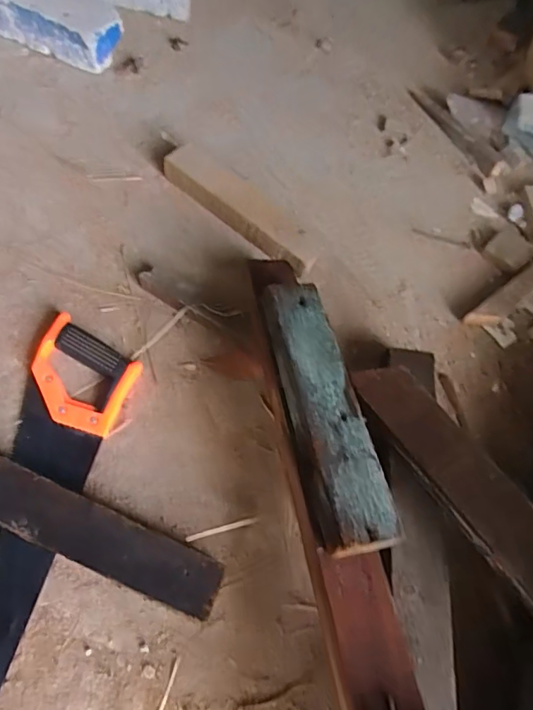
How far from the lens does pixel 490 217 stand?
843 mm

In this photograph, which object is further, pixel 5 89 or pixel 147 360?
pixel 5 89

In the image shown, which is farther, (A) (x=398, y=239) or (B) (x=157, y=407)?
(A) (x=398, y=239)

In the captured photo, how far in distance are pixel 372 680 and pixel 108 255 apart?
22.75 inches

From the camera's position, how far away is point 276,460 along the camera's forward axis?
22.65 inches

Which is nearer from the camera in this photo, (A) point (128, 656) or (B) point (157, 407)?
(A) point (128, 656)

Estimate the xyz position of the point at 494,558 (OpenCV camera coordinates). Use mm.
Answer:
(209, 192, 482)

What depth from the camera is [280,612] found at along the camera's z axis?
0.503m

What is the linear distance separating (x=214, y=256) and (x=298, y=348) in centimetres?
22.3

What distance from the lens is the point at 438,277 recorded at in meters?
0.756

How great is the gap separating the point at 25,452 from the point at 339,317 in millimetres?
432

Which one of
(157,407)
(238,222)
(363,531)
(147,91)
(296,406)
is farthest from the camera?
(147,91)

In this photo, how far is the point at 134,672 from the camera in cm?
45.8

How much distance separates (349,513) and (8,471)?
0.337 meters

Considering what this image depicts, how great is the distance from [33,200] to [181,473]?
17.73 inches

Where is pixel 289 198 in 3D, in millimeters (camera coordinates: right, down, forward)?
(29, -235, 788)

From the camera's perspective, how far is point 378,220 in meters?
0.806

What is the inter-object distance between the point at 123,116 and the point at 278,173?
273mm

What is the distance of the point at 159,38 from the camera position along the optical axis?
3.079 feet

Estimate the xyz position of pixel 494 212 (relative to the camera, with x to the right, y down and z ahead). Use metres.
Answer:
(0.352, -0.220, 0.849)

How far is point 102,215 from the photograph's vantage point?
70.8cm

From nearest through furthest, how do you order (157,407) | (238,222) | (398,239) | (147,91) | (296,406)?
(296,406) < (157,407) < (238,222) < (398,239) < (147,91)

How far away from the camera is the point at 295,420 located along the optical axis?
0.521 metres
